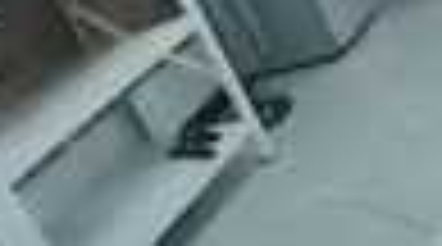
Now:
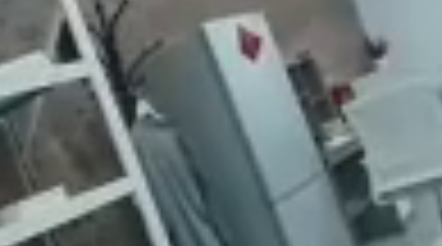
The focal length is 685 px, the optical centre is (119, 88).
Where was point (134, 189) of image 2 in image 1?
out of view
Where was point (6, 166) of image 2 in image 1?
out of view
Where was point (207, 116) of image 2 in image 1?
out of view
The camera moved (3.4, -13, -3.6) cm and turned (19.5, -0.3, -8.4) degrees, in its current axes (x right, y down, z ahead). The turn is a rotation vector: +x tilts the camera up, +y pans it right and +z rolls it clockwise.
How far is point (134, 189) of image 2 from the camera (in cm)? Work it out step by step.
In image 1: out of view, so can't triangulate
Depth by eye ≈ 225.6 cm
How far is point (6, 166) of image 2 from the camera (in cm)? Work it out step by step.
In image 1: out of view, so can't triangulate
Depth by eye ≈ 272.5 cm
